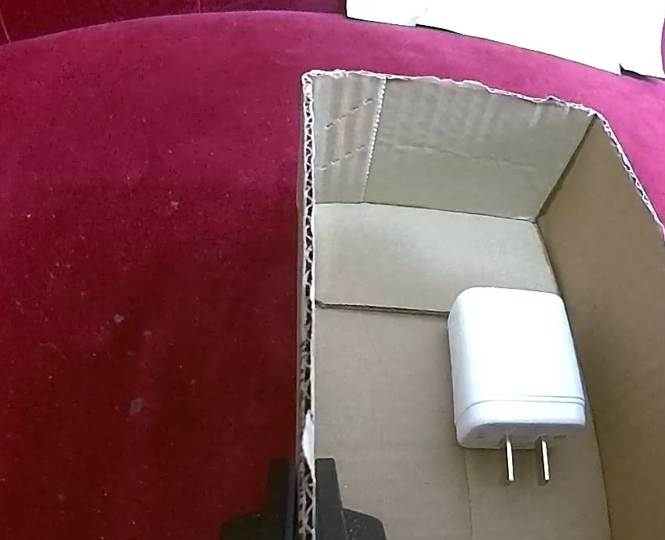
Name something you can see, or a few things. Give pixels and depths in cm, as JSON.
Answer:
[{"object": "cardboard box", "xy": [660, 305], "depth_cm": 13.5}]

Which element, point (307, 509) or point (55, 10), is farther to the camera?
point (55, 10)

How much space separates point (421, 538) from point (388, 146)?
0.142 m

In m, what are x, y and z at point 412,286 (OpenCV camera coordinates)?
(0.031, 0.006, 0.192)

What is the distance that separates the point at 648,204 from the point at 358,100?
108mm

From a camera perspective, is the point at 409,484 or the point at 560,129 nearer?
the point at 409,484

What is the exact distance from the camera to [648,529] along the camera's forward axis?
119 millimetres

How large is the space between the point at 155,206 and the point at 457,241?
13.4 centimetres

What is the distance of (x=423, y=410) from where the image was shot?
6.38 inches

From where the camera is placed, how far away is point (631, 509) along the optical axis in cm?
13.0

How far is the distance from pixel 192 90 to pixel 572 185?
0.701 ft

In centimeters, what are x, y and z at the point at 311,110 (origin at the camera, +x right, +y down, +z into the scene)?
(-0.7, -5.7, 17.1)

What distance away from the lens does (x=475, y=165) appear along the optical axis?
19.6 cm

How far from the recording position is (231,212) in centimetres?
21.4

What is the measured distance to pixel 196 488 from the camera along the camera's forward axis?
141mm

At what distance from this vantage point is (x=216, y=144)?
0.798ft

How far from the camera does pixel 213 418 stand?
0.156 metres

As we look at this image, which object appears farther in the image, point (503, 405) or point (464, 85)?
point (464, 85)
